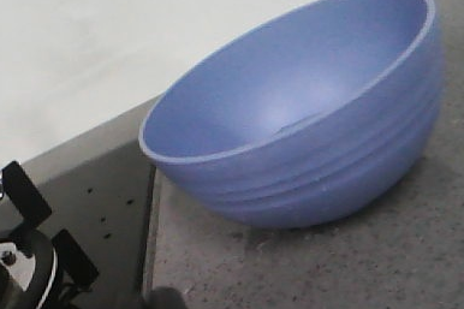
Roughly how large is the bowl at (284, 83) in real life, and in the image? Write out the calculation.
True size ≈ 12.3 cm
Edge pixels: (177, 184), (441, 51)
Size in pixels = √((441 − 177)² + (184 − 51)²) = 296 px
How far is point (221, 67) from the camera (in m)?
0.353
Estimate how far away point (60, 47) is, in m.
0.583
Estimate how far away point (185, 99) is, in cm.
34.5
